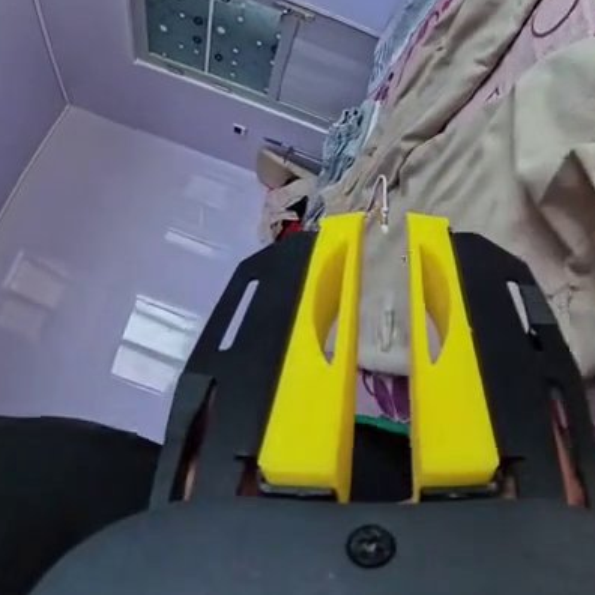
Operator: Can you tell me whether the spot at (179,32) or the spot at (380,23) is closer to the camera? Tell me briefly.
Robot: The spot at (380,23) is closer to the camera.
Operator: So how far away from us is the spot at (149,202) in this picture? Round it. Tell me briefly.
Robot: I'd say 3.2 m.
Operator: Is the spot at (571,126) less than 0.1 m from the camera?
Robot: no
Operator: Where along the depth axis is the spot at (144,257), counting from the camera? Round it. Tell me briefly.
Robot: Maybe 3.1 m.
Operator: Work out how far the spot at (152,128) is from the camera's viewpoint. Round it. Tell me briefly.
Robot: About 3.2 m from the camera.
Operator: Quick one: depth of the spot at (143,122)? Round it. Tell me briefly.
Robot: Somewhere near 3.1 m.
